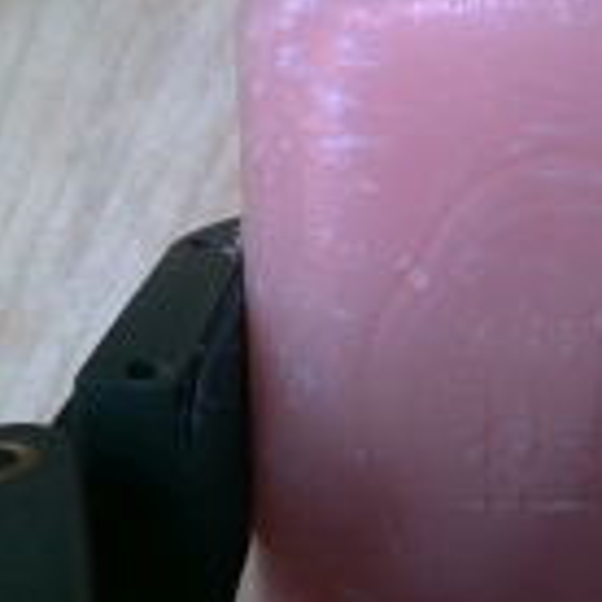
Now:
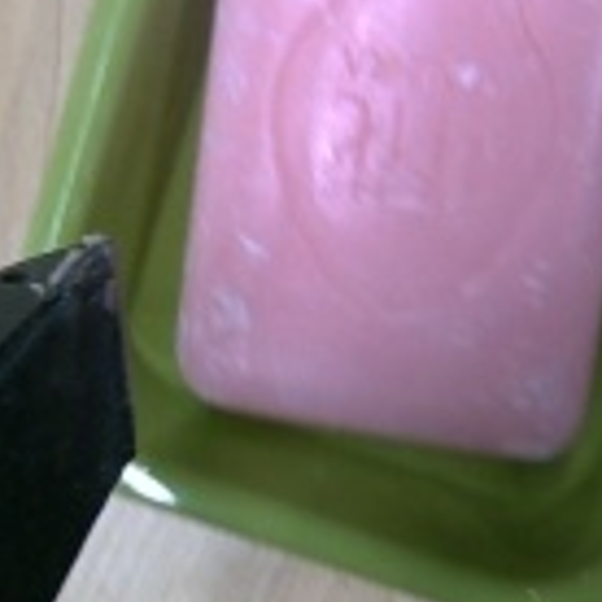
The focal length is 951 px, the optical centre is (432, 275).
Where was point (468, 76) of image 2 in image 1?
moved
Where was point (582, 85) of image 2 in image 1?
moved
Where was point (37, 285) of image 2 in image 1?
on the gripper
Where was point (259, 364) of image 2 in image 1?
moved
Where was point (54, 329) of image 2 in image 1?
on the gripper
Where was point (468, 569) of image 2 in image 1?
out of view
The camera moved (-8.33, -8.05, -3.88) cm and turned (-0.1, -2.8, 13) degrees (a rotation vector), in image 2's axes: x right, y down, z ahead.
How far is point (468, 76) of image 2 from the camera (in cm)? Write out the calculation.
Match in image 1: it moved, so can't triangulate
Estimated depth: about 10.5 cm
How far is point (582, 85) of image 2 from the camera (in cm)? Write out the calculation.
Match in image 1: it moved, so can't triangulate
Estimated depth: about 10.4 cm
